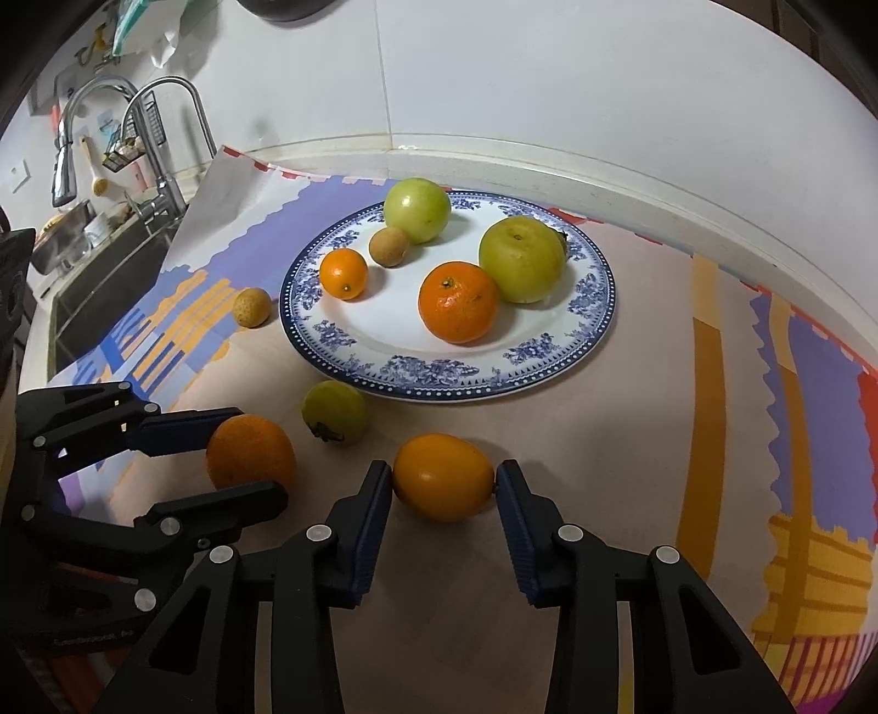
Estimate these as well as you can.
**Question:** If the photo were rotated 90 degrees clockwise, which would be further right: the small brown fruit at [251, 306] or the large orange at [250, 453]?
**Answer:** The small brown fruit.

**Question:** Rotate the picture 270 degrees clockwise. Does the smooth orange citrus at [443, 475] end up above or below the small brown fruit at [251, 306]?
**Answer:** Above.

**Question:** The blue-patterned plate at [593, 324] would vanish from the frame earliest under a pan in which direction, right or left?
**Answer:** Left.

**Question:** Is a right pan the correct fix for the large orange at [250, 453] being off-centre?
**Answer:** No.

